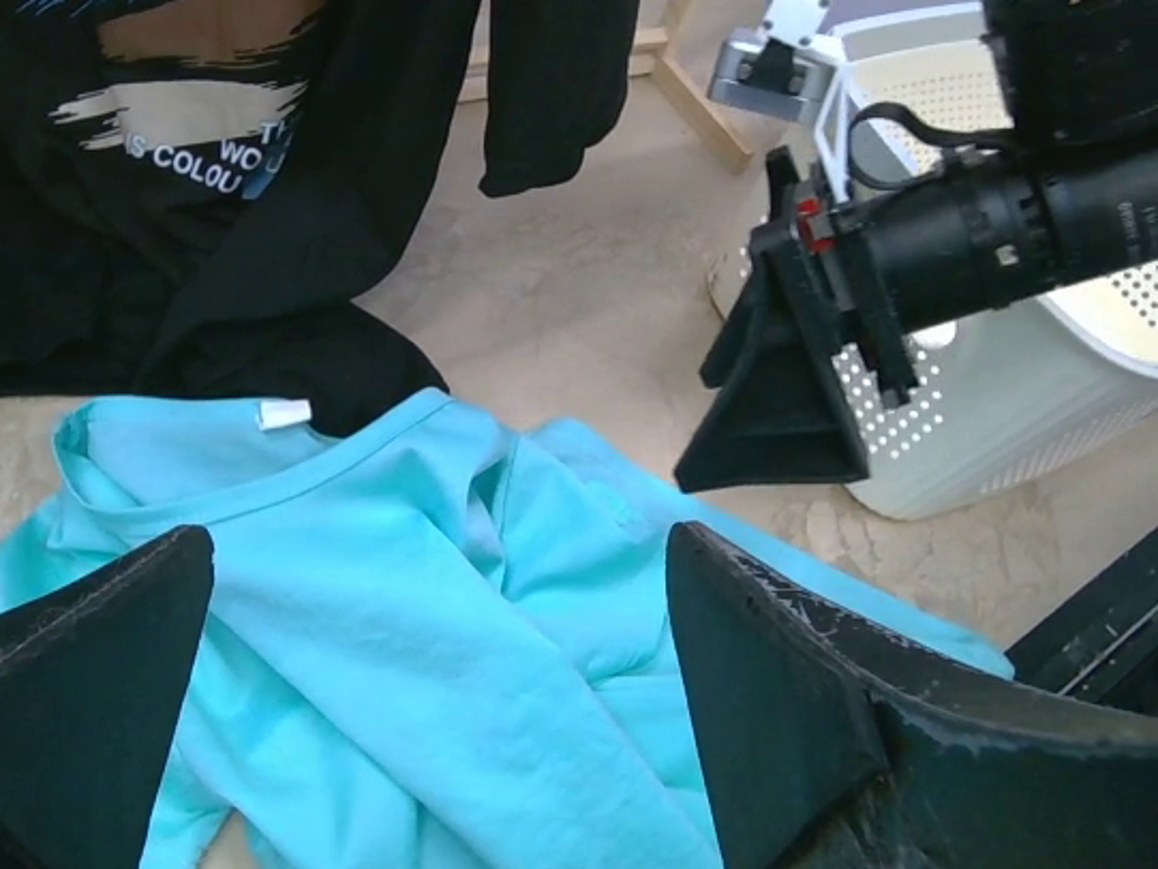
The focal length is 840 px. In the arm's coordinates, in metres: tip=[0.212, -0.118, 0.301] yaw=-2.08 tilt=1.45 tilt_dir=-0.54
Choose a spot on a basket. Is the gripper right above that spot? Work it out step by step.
Basket: at (1032, 384)
Spot straight below the gripper: (334, 796)
Gap right in the picture ≈ 0.312 m
Gap up in the picture ≈ 0.171 m
Picture right, in the arm's axes = (cos(yaw), sin(yaw)) = (cos(-2.08), sin(-2.08)) = (-0.487, -0.873)
Picture up, in the arm's axes = (-sin(yaw), cos(yaw)) = (0.873, -0.487)
Move = gap right × picture right + gap up × picture up = 0.312 × (-0.487, -0.873) + 0.171 × (0.873, -0.487) = (-0.003, -0.356) m
Target = tip + move = (0.212, -0.118) + (-0.003, -0.356) = (0.209, -0.474) m
Length of the move = √((-0.003)² + (-0.356)²) = 0.356 m
Lined up (within 0.02 m)? 0.356 ≥ 0.02, so no
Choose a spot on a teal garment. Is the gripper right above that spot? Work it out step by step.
Teal garment: at (437, 705)
Spot straight below the gripper: (334, 796)
Gap right in the picture ≈ 0.040 m
Gap up in the picture ≈ 0.034 m
Picture right, in the arm's axes = (cos(yaw), sin(yaw)) = (cos(-2.08), sin(-2.08)) = (-0.487, -0.873)
Picture up, in the arm's axes = (-sin(yaw), cos(yaw)) = (0.873, -0.487)
Move = gap right × picture right + gap up × picture up = 0.040 × (-0.487, -0.873) + 0.034 × (0.873, -0.487) = (0.010, -0.051) m
Target = tip + move = (0.212, -0.118) + (0.010, -0.051) = (0.222, -0.169) m
Length of the move = √(0.010² + (-0.051)²) = 0.052 m
Lined up (within 0.02 m)? 0.052 ≥ 0.02, so no
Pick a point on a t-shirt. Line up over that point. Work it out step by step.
T-shirt: at (200, 116)
Spot straight below the gripper: (334, 796)
Gap right in the picture ≈ -0.110 m
Gap up in the picture ≈ 0.331 m
Picture right, in the arm's axes = (cos(yaw), sin(yaw)) = (cos(-2.08), sin(-2.08)) = (-0.487, -0.873)
Picture up, in the arm's axes = (-sin(yaw), cos(yaw)) = (0.873, -0.487)
Move = gap right × picture right + gap up × picture up = -0.110 × (-0.487, -0.873) + 0.331 × (0.873, -0.487) = (0.343, -0.065) m
Target = tip + move = (0.212, -0.118) + (0.343, -0.065) = (0.555, -0.183) m
Length of the move = √(0.343² + (-0.065)²) = 0.349 m
Lined up to begin with (within 0.02 m)? 0.349 ≥ 0.02, so no
